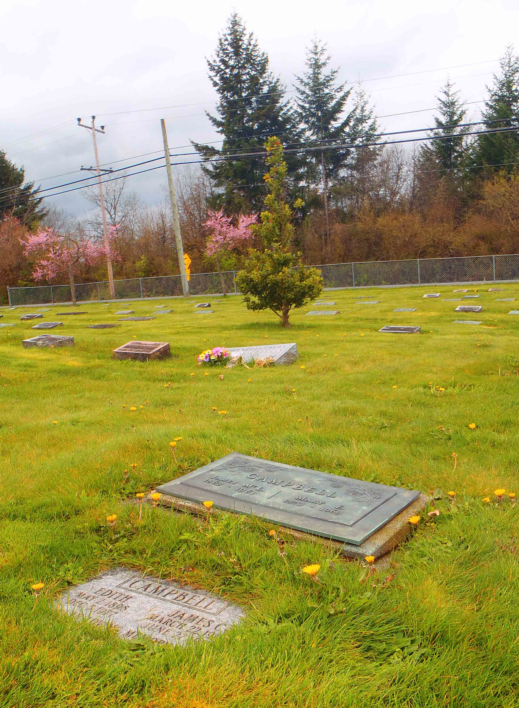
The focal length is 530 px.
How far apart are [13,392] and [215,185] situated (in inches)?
1325

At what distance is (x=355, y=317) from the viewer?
15195 mm

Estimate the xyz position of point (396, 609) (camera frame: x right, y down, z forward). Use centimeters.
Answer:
(59, 110, 229)

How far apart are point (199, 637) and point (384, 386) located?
16.9ft

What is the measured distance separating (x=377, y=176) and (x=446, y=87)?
7.28m

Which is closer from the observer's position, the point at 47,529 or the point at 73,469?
the point at 47,529

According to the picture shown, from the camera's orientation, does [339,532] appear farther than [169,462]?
No

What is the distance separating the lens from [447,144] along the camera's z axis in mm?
36656

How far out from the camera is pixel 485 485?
11.8ft

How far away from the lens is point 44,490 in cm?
374

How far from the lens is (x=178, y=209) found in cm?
3594

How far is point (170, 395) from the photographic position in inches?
270

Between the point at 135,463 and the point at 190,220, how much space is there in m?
37.6

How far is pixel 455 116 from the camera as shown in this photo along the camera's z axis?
36594 millimetres

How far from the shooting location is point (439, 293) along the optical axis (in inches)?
859

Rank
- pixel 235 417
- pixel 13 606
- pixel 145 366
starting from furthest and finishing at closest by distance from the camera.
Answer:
pixel 145 366 > pixel 235 417 > pixel 13 606

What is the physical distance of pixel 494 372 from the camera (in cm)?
725

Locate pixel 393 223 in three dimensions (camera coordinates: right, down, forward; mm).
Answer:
(8196, -7980, 32750)

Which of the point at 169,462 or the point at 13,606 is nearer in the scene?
the point at 13,606

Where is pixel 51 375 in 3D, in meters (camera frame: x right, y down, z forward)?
(-3.28, 0.35, 8.45)

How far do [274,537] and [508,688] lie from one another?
4.35 ft

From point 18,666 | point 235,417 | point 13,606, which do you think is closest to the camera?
point 18,666

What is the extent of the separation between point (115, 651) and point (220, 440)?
8.63ft
